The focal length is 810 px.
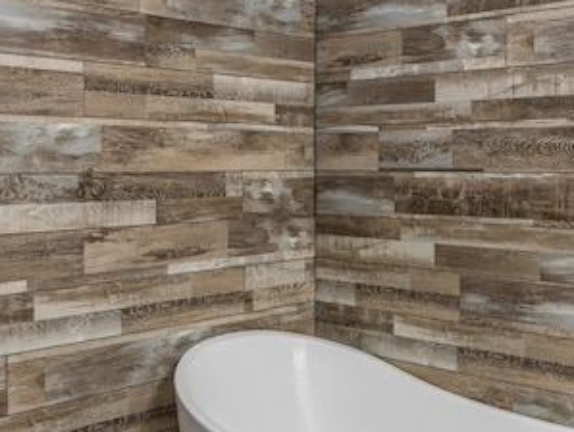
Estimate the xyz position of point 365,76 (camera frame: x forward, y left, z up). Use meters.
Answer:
(2.61, -0.26, 0.46)

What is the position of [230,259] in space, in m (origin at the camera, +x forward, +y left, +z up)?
(2.56, 0.17, -0.13)

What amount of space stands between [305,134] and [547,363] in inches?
43.9

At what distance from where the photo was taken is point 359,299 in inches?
105

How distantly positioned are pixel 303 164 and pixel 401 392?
841 mm

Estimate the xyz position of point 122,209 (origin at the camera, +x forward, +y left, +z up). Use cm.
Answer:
(230, 45, 2)

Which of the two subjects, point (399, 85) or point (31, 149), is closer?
point (31, 149)

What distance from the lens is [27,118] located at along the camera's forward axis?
83.1 inches

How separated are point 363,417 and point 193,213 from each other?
0.79 metres

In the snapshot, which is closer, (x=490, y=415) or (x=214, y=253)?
(x=490, y=415)

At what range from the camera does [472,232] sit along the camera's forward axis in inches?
91.6

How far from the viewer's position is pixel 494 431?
2.12 meters

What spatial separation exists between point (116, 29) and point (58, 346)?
0.85 meters

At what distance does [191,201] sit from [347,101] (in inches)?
24.6

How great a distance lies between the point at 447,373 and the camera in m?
2.42

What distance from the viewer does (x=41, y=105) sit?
6.99ft

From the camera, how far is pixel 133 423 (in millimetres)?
2359

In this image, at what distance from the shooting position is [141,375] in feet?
7.77

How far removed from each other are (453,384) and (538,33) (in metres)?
1.06

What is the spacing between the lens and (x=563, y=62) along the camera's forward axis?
2073mm
